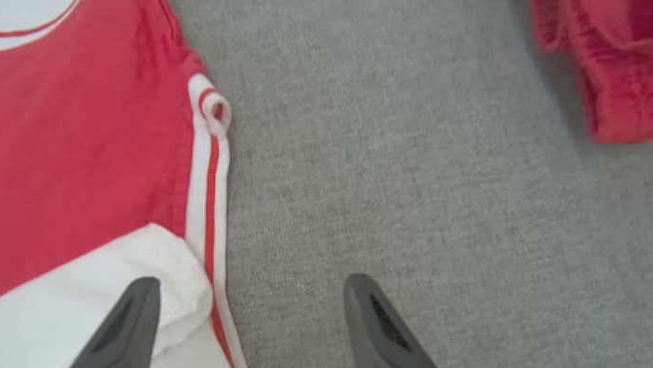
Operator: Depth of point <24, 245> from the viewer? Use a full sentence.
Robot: The distance from the camera to point <24, 245> is 16.7 cm.
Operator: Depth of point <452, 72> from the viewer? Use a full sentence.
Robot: The distance from the camera to point <452, 72> is 20.1 cm.
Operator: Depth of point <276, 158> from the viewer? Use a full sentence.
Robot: The distance from the camera to point <276, 158> is 18.3 cm.
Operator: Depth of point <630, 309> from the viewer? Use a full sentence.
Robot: The distance from the camera to point <630, 309> is 16.1 cm.
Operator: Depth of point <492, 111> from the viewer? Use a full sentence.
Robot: The distance from the camera to point <492, 111> is 19.3 cm.
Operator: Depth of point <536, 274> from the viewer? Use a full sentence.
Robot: The distance from the camera to point <536, 274> is 16.6 cm.
